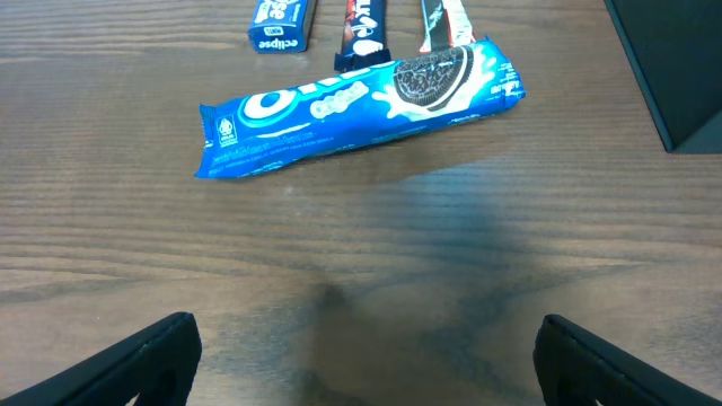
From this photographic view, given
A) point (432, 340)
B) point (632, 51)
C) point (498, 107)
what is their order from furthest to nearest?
point (632, 51)
point (498, 107)
point (432, 340)

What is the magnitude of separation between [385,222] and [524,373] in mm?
96

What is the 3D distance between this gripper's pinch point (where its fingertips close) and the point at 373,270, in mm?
94

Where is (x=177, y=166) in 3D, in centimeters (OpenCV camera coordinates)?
(-11.6, -2.3, 22.9)

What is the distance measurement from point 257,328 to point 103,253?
0.10m

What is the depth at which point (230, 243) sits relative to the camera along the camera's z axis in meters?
0.20

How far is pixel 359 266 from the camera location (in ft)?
0.62

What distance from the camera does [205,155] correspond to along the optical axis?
0.19 m

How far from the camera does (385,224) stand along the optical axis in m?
0.20

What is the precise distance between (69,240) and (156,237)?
2.08 inches

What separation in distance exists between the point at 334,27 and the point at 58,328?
0.26 metres

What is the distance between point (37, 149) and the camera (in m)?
0.24

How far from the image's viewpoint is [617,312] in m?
0.17

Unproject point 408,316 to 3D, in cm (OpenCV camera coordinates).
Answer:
(2.2, 5.4, 17.6)

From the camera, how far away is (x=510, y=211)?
0.20 meters

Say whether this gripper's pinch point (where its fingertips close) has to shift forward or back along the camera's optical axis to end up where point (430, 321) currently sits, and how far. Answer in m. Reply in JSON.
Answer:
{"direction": "forward", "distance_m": 0.079}

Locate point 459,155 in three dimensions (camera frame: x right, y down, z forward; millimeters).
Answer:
(57, -29, 218)

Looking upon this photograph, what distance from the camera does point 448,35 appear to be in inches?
9.70

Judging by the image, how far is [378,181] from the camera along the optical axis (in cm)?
21.3

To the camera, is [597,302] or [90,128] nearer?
[597,302]

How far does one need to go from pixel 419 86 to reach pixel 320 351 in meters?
0.14

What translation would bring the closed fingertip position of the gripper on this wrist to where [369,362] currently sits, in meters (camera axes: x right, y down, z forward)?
(0.004, 0.039, 0.073)

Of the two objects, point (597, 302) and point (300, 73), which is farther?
point (300, 73)

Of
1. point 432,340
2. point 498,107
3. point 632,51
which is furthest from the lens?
point 632,51

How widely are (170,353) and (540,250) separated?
0.559 feet

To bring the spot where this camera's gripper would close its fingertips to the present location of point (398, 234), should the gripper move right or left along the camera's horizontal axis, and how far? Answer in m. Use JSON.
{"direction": "right", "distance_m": 0.020}
